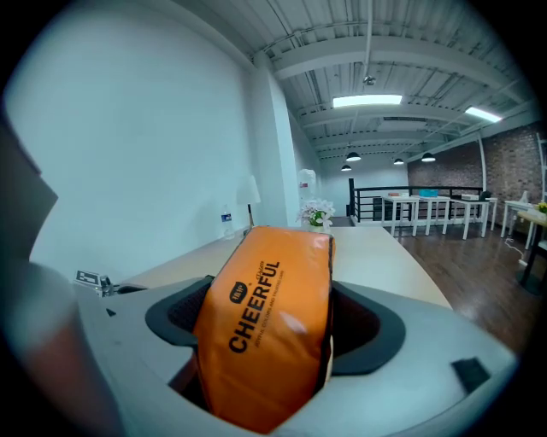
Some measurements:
larger camera distance pixel [374, 132] or the pack at [265, 333] ... Pixel [374, 132]
distance pixel [295, 202] to the pack at [265, 333] ... 150 cm
pixel [255, 153] depth from viewpoint ... 123 cm
